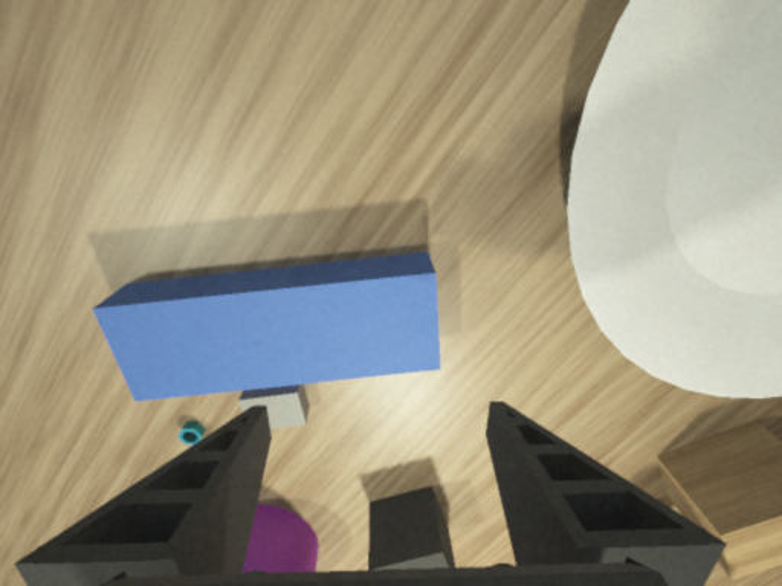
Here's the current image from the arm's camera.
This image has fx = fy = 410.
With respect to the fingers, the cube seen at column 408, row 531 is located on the right.
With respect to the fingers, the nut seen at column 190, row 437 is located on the left.
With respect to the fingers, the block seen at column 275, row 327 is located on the left.
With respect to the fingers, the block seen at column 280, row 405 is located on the left.
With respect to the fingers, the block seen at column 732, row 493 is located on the right.
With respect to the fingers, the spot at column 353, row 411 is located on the left.
